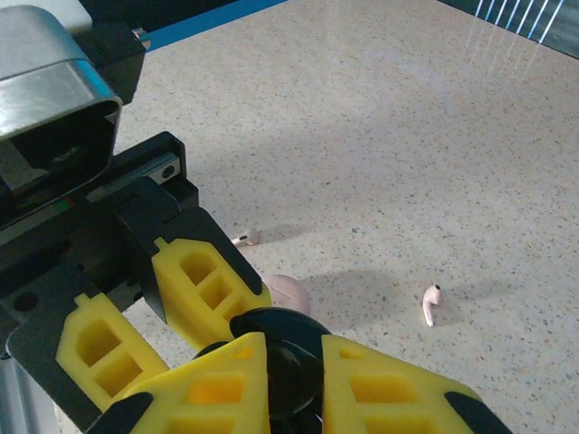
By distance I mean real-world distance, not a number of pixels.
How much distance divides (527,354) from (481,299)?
4.9 centimetres

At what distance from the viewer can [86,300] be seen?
10.4 cm

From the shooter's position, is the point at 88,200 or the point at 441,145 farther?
the point at 441,145

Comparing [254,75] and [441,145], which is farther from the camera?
[254,75]

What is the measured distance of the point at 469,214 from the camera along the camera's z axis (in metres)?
0.344

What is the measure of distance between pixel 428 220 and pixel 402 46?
0.320 metres

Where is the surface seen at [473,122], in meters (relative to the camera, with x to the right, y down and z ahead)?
(0.217, -0.112, 0.422)

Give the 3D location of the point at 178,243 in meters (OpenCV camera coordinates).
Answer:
(-0.037, 0.009, 0.121)

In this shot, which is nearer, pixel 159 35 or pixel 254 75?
pixel 254 75

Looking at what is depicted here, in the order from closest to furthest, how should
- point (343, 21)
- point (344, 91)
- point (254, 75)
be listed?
point (344, 91)
point (254, 75)
point (343, 21)

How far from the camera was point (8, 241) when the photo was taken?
0.104 metres

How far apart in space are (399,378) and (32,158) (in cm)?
8.6

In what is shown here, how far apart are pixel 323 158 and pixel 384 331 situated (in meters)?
0.200

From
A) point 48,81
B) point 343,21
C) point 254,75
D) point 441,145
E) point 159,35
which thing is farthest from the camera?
point 159,35

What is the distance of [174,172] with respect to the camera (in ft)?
0.495

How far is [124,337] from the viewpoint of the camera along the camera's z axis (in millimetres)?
104

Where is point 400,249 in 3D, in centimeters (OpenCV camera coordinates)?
(10.0, 2.9, 32.6)

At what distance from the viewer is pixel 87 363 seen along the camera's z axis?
99 mm

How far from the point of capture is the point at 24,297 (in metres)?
0.101

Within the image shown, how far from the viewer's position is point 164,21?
64.0cm

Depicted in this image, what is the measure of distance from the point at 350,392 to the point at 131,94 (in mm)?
92

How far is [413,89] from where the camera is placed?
1.532 ft

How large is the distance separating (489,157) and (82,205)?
396 millimetres
